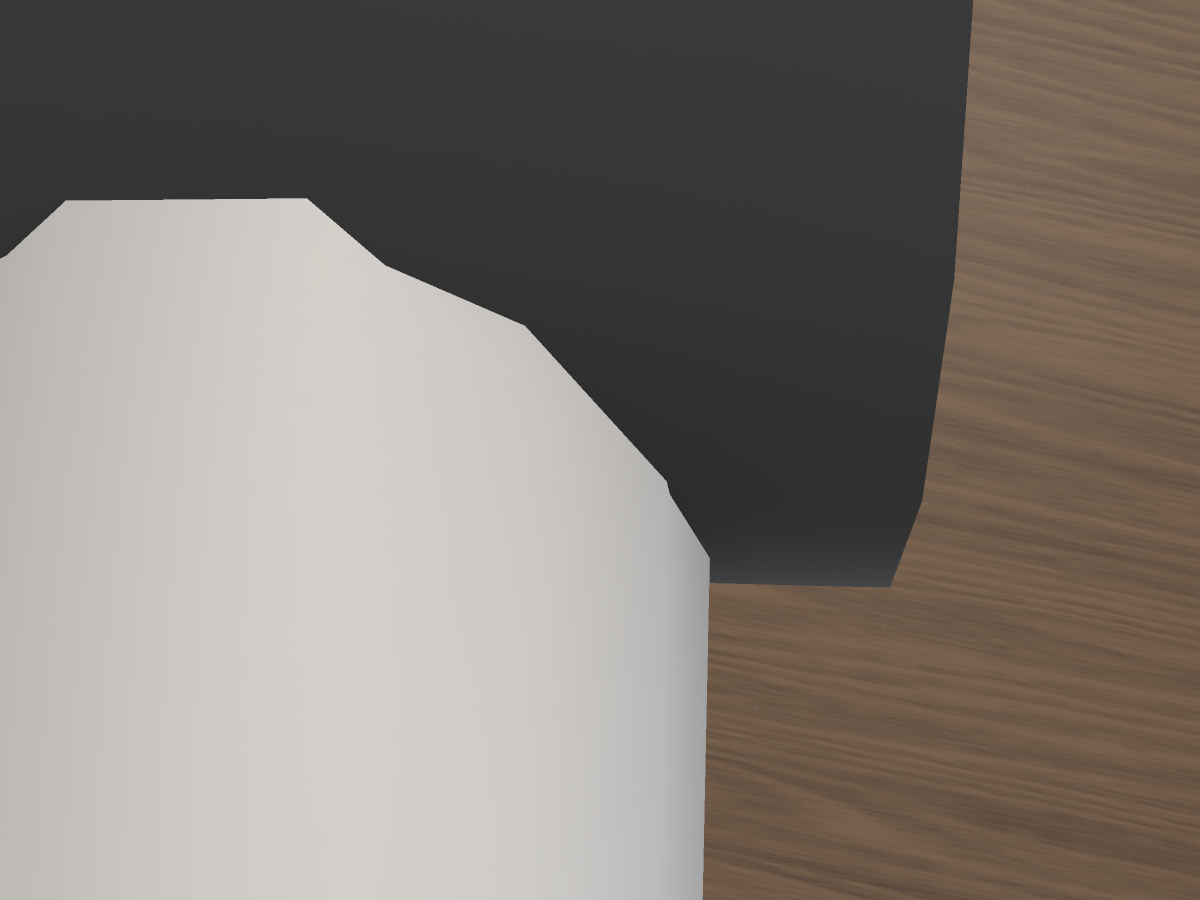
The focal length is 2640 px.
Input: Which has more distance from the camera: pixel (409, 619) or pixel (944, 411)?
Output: Pixel (944, 411)
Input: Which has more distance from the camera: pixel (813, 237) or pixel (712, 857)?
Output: Pixel (712, 857)
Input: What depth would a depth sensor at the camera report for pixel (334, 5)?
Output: 7.8 inches
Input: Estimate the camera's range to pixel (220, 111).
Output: 7.9 inches
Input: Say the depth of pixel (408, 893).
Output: 7.6 inches
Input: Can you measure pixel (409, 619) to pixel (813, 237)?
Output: 1.7 inches
